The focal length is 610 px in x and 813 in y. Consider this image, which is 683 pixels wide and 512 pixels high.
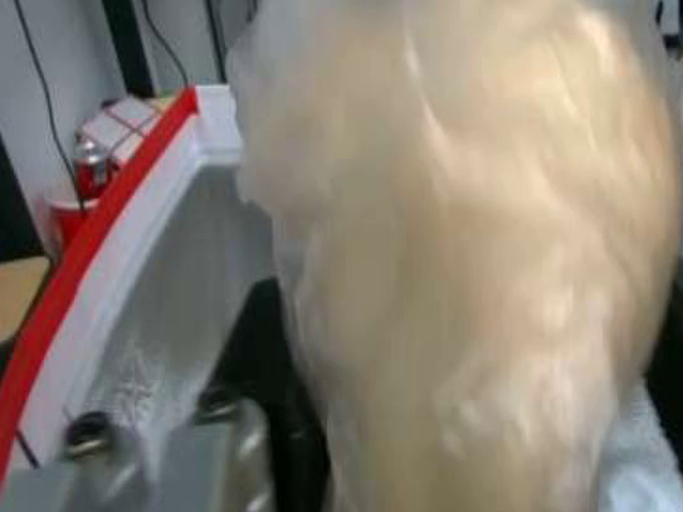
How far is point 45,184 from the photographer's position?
0.986m

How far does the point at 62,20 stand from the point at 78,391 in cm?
95.2

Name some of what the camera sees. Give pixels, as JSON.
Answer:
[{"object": "plastic bag", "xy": [462, 300]}]

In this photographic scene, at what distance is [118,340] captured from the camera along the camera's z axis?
0.252 meters

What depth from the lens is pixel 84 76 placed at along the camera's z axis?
3.705 feet

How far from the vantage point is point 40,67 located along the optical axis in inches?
38.84

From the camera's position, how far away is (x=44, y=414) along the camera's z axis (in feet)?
0.717

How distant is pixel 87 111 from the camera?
113.5 cm

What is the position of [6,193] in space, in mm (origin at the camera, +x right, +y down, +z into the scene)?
(-385, -56, 777)

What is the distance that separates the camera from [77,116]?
1.096 m

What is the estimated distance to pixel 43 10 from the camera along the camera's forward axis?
998 millimetres

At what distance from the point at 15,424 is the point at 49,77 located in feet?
2.969

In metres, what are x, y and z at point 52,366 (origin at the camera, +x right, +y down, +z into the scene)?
(-0.097, 0.028, 0.225)
